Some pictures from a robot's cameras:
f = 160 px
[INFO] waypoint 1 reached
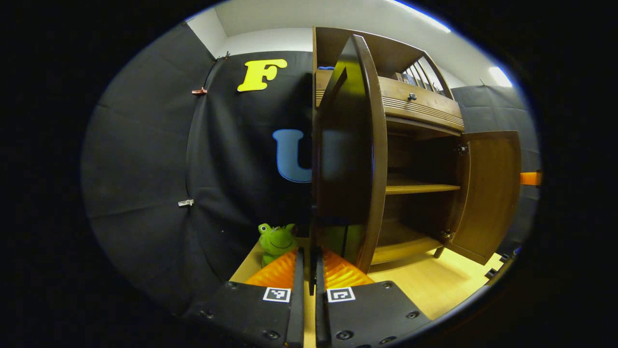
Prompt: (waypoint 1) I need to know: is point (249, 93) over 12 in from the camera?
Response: Yes

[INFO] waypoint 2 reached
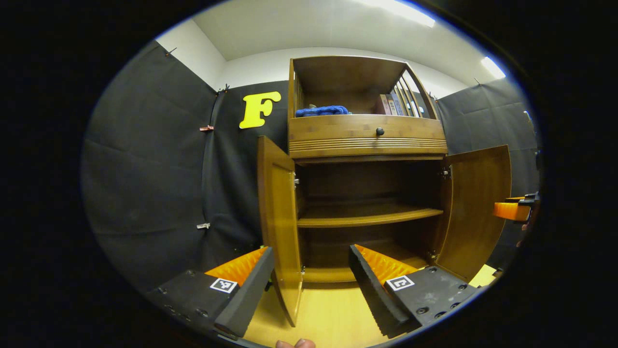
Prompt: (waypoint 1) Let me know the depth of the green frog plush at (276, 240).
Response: Maybe 18.3 in.

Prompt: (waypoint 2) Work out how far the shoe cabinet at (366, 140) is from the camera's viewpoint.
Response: Its depth is about 16.8 in.

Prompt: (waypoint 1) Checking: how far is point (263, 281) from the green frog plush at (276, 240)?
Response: It's about 17.0 in.

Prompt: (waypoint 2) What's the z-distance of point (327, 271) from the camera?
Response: 21.3 in or so.

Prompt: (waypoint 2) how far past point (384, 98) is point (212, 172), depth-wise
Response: Estimated 8.6 in.

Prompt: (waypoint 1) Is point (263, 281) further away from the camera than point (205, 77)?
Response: No

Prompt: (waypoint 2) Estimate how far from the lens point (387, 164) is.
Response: It's about 29.9 in away.

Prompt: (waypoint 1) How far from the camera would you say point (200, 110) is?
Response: It's 24.9 in away.

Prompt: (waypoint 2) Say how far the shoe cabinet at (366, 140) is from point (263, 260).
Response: Around 17.1 in, point to point.

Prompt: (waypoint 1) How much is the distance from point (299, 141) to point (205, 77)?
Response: I get 30.3 in.

